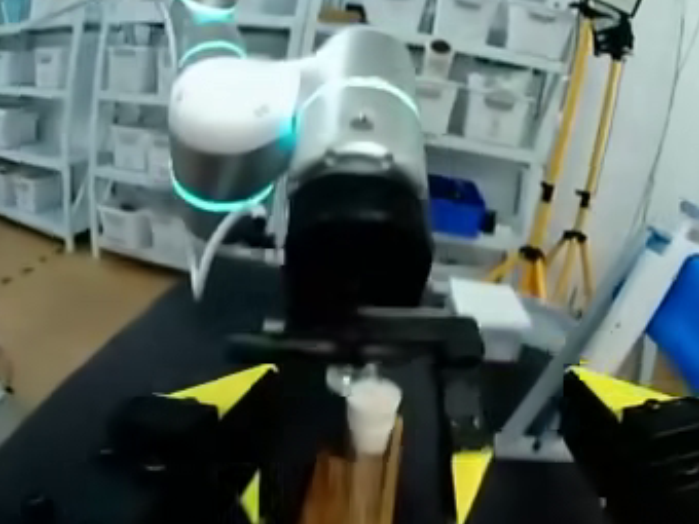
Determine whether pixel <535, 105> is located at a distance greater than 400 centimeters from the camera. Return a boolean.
false
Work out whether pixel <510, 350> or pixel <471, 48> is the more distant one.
It would be pixel <471, 48>.
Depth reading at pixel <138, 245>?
The depth is 220 centimeters.
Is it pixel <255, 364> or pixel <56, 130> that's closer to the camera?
Pretty sure it's pixel <255, 364>.
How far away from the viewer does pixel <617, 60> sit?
Somewhere near 154 centimeters.
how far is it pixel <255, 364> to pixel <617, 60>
Close to 205 centimeters.
